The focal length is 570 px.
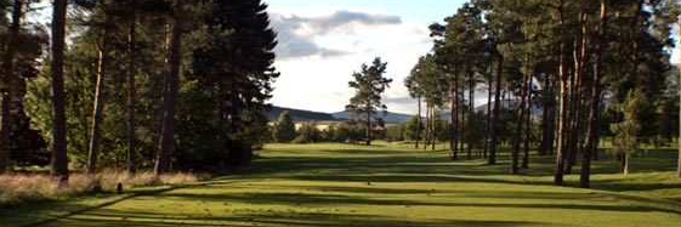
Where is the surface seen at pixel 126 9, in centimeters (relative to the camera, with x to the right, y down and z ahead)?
(-892, -437, 2430)

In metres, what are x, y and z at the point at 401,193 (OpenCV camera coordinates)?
(2.30, 3.03, 21.69)

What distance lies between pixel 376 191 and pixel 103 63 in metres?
14.0

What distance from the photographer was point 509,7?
106ft

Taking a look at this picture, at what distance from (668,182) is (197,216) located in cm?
2516

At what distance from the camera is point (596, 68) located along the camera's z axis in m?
26.8

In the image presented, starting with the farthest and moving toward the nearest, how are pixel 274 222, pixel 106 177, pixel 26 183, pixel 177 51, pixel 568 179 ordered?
pixel 568 179, pixel 177 51, pixel 106 177, pixel 26 183, pixel 274 222

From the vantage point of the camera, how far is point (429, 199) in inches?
751

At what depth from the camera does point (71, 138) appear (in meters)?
38.4

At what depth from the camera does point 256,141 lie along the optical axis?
153 feet

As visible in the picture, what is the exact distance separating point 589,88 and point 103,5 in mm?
43636

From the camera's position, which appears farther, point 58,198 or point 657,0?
point 657,0

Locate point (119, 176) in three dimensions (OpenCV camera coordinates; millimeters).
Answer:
(-9028, 2583, 23820)

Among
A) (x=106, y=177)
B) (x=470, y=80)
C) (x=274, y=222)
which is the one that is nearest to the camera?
(x=274, y=222)

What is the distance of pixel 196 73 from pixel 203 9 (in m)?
6.38

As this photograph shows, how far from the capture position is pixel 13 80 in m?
26.9

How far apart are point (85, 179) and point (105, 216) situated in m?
6.80

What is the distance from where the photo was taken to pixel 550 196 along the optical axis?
20.2 m

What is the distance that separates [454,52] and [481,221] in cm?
4819

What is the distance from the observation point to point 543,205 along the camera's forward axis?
55.3 ft

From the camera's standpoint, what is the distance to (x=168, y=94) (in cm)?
2981

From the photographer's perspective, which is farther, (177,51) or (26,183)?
(177,51)

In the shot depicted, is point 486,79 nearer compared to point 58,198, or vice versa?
point 58,198
